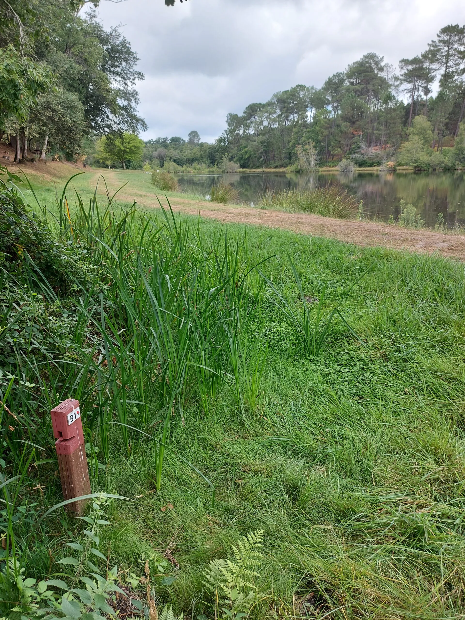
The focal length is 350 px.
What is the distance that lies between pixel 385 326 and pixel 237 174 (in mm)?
57048

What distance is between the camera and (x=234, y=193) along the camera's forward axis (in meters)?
14.0

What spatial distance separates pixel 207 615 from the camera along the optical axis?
3.40ft

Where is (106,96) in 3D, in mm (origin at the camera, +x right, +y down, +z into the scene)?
(-7126, -12045, 19500)

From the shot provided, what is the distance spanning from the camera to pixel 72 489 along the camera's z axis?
1.15 meters

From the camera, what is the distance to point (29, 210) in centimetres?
208

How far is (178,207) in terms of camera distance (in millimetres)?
9367

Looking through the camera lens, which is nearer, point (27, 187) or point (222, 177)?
point (27, 187)

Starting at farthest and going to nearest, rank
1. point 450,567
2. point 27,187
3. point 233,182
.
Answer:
point 233,182
point 27,187
point 450,567

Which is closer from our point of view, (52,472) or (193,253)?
(52,472)

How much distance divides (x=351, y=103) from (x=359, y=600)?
211 ft

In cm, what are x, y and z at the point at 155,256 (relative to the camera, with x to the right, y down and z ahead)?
(-42, -30, 190)

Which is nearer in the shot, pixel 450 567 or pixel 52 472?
pixel 450 567

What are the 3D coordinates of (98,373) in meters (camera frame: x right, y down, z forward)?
(-0.61, 0.29, 1.56)

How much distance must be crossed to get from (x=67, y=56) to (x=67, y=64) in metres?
1.81

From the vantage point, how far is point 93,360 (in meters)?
1.95

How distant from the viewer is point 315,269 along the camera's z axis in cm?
388

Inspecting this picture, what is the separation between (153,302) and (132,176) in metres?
29.1

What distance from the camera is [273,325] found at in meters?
2.77

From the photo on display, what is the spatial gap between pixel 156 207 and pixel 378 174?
3513 centimetres

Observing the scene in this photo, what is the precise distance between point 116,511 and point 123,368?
1.74 ft

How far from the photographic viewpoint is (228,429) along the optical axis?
180 centimetres

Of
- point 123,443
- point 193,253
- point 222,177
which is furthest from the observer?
point 222,177
